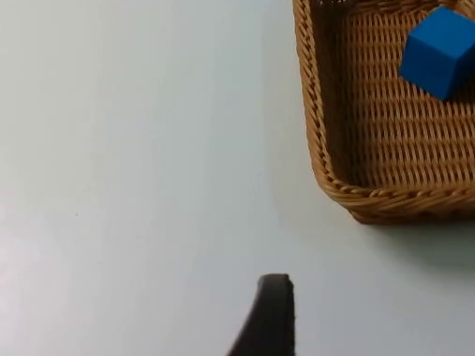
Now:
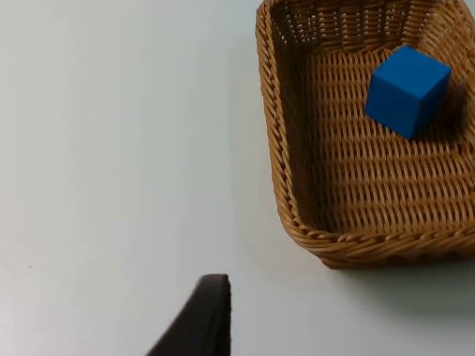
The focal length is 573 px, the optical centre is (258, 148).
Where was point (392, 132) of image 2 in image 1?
[426, 93]
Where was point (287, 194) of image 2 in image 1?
[321, 151]
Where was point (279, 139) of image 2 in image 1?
[314, 97]
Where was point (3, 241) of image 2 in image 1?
[51, 191]
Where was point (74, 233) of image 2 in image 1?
[117, 185]
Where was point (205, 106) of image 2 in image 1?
[241, 66]
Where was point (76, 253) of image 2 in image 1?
[120, 203]
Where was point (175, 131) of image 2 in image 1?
[212, 90]
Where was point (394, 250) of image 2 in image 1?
[426, 205]
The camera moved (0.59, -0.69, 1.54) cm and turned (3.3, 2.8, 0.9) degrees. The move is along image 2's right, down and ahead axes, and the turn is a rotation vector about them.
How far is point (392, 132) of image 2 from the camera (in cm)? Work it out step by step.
Same point in image 1: (426, 93)
Lens distortion: small
With the camera's turn undone = (426, 93) rotated by (-3.3, -2.8, -0.9) degrees = (395, 124)
Parallax in y = 124 − 132 = -8 px, too small to triangulate
Depth by eye ≈ 52.2 cm
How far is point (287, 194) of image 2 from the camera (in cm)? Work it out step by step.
Same point in image 1: (321, 151)
Lens distortion: small
With the camera's turn undone = (321, 151) rotated by (-3.3, -2.8, -0.9) degrees = (293, 183)
Parallax in y = 183 − 194 = -11 px
Pixels from centre = 183 − 148 = 35 px
Depth = (focal length × move down − pixels from centre × move ahead) / parallax = (573 × (-0.69) − 35 × 1.54) / (-11) = (-395.37 − 53.9) / (-11) = -449.27 / (-11) = 40.8 cm
